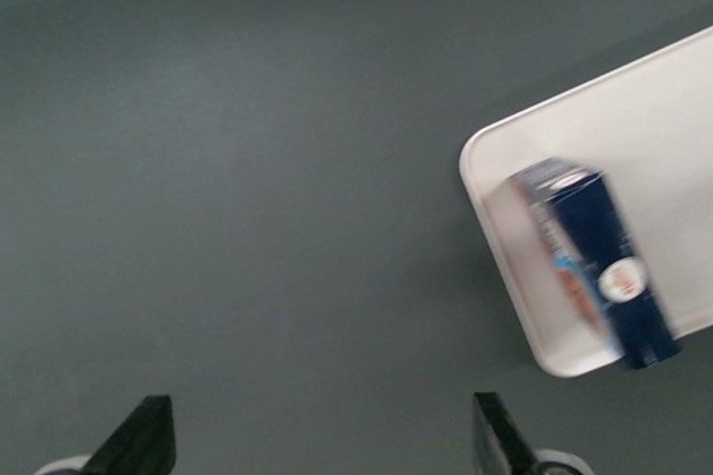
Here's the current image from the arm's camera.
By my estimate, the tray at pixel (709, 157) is 0.444 m from the camera.
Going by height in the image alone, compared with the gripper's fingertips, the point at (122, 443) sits lower.
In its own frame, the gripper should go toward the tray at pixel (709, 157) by 0.322 m right and 0.068 m up.
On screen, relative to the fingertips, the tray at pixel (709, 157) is higher.
